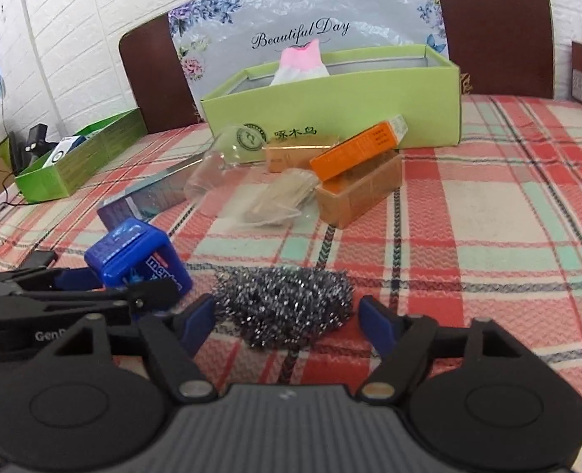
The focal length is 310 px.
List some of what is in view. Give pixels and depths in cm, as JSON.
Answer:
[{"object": "scourer", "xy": [286, 304], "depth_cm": 13.2}]

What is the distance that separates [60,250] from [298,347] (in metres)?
0.328

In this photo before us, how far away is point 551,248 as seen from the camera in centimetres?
15.9

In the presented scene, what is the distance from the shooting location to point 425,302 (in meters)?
0.161

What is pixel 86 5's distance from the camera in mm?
457

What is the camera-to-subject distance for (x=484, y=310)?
5.73 inches

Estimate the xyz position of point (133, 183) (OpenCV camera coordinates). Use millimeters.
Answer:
(-229, -75, 405)

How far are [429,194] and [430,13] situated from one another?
0.337 metres

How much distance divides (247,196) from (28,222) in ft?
1.530

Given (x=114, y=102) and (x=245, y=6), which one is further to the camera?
(x=114, y=102)

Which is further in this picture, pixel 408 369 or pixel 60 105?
pixel 60 105

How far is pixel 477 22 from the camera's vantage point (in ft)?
1.075

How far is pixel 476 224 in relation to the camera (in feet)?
0.648

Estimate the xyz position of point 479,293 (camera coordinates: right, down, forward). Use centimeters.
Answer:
(10.9, 3.4, 15.5)

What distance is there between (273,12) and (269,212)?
372 millimetres

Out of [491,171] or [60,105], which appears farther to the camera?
[60,105]

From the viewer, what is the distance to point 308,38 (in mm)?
427

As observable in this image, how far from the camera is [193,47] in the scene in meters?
0.475
